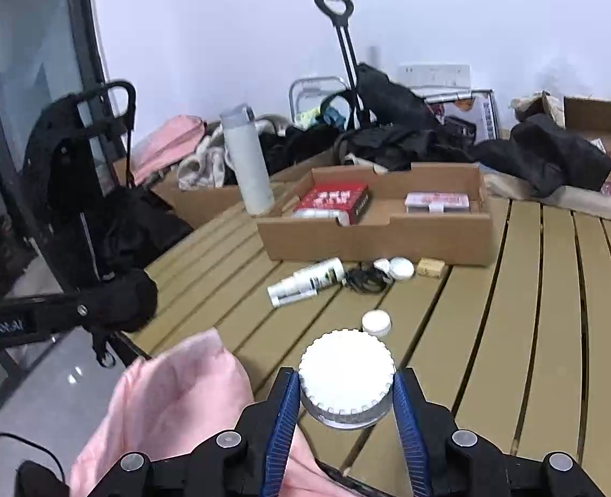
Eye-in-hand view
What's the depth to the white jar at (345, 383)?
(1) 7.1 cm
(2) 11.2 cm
2

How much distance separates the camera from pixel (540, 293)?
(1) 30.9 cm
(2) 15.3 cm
1

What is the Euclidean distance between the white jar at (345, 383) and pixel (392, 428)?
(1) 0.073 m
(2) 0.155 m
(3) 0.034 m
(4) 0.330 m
2

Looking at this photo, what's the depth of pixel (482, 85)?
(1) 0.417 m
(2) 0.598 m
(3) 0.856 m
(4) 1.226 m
3

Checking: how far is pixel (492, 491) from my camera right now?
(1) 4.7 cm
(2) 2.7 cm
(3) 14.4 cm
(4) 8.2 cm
1

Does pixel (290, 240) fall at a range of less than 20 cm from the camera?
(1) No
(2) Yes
1

